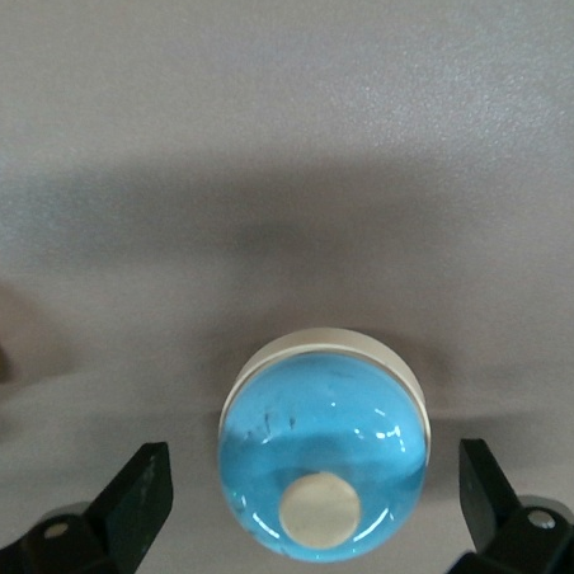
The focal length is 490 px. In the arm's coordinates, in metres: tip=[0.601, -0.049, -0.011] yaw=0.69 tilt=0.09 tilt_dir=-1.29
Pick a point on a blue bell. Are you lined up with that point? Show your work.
Blue bell: at (323, 455)
Going straight down, the gripper lands at: (314, 450)
Error right in the image ≈ 0.006 m
Error up in the image ≈ 0.023 m
Image right, in the arm's axes = (cos(yaw), sin(yaw)) = (cos(0.69), sin(0.69)) = (0.771, 0.637)
Image up, in the arm's axes = (-sin(yaw), cos(yaw)) = (-0.637, 0.771)
Move = error right × image right + error up × image up = 0.006 × (0.771, 0.637) + 0.023 × (-0.637, 0.771) = (-0.010, 0.022) m
Target = tip + move = (0.601, -0.049) + (-0.010, 0.022) = (0.591, -0.027) m
Length of the move = √((-0.010)² + 0.022²) = 0.024 m
Lined up (within 0.02 m)? 0.024 ≥ 0.02, so no
